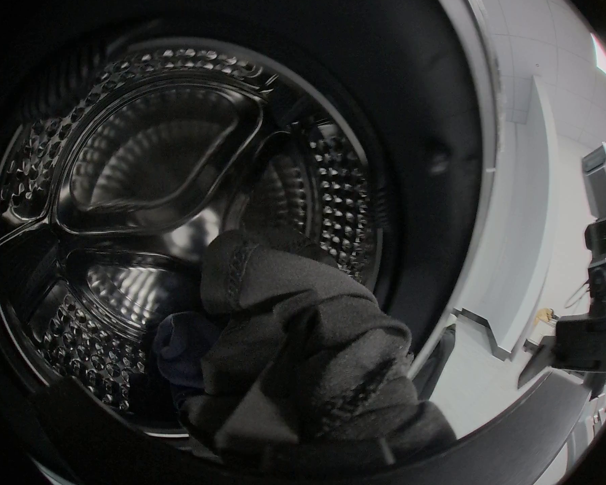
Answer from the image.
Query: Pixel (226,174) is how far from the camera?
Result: That's 0.252 meters.
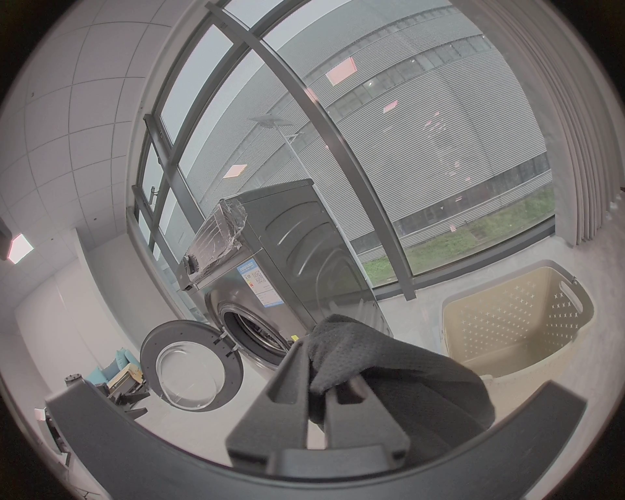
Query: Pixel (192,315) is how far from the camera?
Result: That's 2.801 meters.
